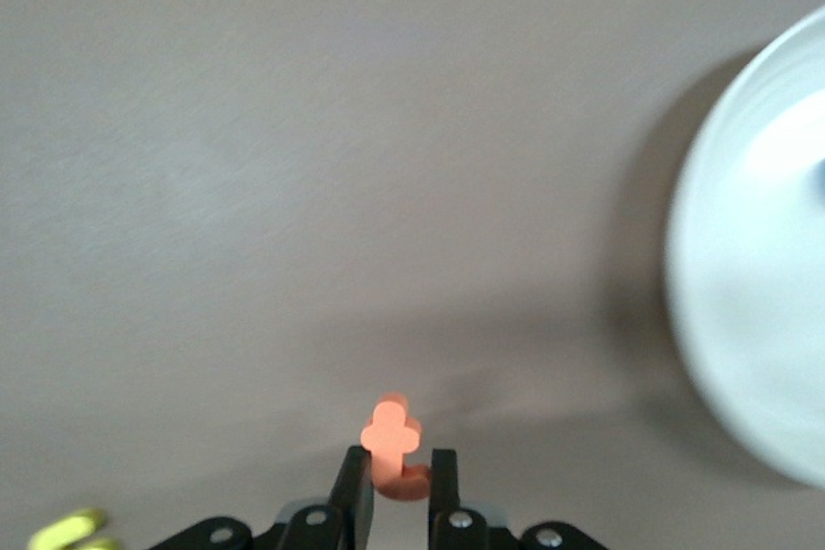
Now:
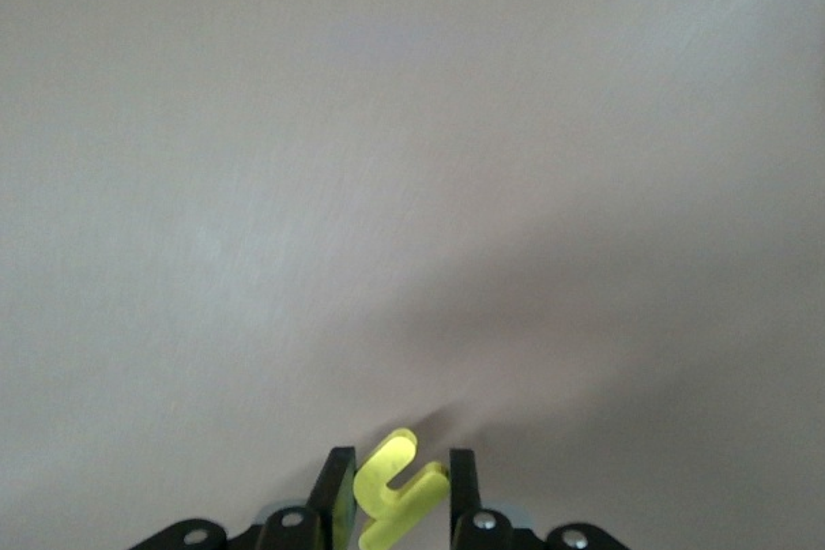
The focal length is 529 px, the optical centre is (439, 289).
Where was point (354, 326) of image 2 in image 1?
[140, 318]
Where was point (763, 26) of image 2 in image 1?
[554, 165]
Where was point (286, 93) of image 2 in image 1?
[132, 98]
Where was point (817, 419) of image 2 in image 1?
[511, 496]
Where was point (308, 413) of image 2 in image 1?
[79, 382]
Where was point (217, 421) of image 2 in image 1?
out of view
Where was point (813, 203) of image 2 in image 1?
[555, 321]
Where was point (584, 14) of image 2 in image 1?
[411, 109]
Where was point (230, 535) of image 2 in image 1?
on the gripper
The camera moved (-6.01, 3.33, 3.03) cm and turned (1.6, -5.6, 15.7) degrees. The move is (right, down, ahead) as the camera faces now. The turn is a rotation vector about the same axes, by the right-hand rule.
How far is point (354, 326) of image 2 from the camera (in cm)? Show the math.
Same point in image 1: (140, 318)
Lens distortion: small
With the camera's turn undone = (140, 318) rotated by (-1.6, 5.6, -15.7) degrees = (223, 401)
Parallax in x = 223 - 354 = -131 px
Pixels from centre = 223 - 439 = -216 px
Depth = (focal length * move right - pixels from centre * move ahead) / parallax = (529 * (-6.01) - (-216) * 3.03) / (-131) = (-3179.29 - (-654.48)) / (-131) = -2524.81 / (-131) = 19.3 cm
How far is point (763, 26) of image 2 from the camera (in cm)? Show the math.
Same point in image 1: (554, 165)
Lens distortion: small
With the camera's turn undone = (554, 165) rotated by (-1.6, 5.6, -15.7) degrees = (571, 144)
Parallax in x = 571 - 763 = -192 px
Pixels from centre = 571 - 439 = 132 px
Depth = (focal length * move right - pixels from centre * move ahead) / parallax = (529 * (-6.01) - 132 * 3.03) / (-192) = (-3179.29 - 399.96) / (-192) = -3579.25 / (-192) = 18.6 cm
